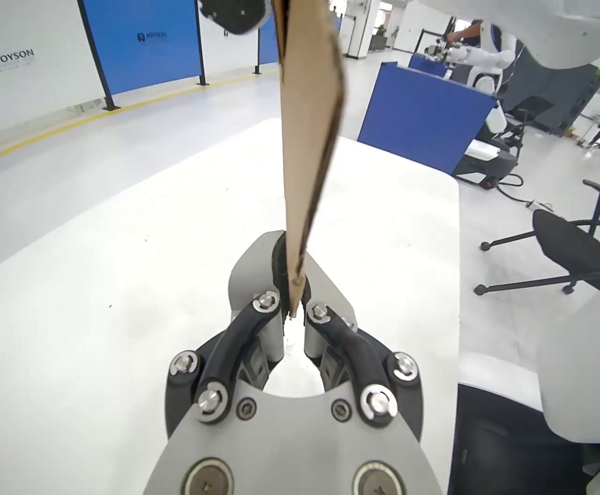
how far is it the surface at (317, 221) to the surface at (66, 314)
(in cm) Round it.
37 centimeters.
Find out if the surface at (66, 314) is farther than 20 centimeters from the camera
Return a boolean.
True
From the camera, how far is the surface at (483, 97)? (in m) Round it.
1.04 meters.
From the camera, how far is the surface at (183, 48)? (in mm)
2680 millimeters.
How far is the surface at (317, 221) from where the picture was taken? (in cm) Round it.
41 centimeters.
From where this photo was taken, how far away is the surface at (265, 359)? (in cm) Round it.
9 centimeters.
